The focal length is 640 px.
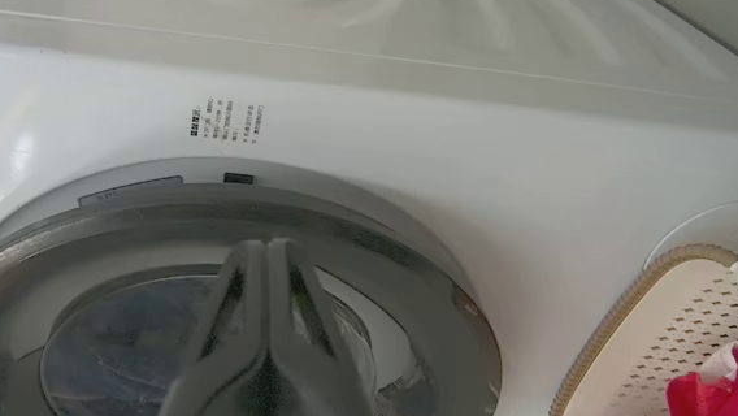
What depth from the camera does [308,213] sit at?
411mm

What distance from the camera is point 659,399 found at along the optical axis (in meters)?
0.622

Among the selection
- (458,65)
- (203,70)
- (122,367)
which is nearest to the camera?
(203,70)

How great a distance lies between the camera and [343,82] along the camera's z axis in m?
0.414

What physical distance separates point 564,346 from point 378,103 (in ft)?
1.008

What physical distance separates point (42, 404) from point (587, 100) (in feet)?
1.691

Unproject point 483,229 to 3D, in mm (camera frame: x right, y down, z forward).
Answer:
(81, 15, 501)

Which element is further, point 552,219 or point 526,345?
point 526,345

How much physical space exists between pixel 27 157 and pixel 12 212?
0.160 feet

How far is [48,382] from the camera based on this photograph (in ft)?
1.748

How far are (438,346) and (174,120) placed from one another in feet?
0.882

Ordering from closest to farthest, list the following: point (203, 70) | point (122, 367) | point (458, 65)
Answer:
point (203, 70), point (458, 65), point (122, 367)

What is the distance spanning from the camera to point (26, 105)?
37.4cm

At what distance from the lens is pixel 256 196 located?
1.325 feet

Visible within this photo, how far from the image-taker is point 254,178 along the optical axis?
17.01 inches

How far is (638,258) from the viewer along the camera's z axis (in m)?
0.546

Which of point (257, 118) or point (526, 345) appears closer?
point (257, 118)

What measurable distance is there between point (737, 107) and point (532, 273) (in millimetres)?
191

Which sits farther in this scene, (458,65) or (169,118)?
(458,65)

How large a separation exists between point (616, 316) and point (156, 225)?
382 mm

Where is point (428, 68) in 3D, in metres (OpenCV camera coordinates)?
(0.039, -0.099, 0.458)

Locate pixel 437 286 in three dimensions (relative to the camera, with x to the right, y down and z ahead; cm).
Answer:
(4.4, 5.4, 46.7)

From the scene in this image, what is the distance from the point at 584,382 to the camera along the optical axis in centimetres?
61.6
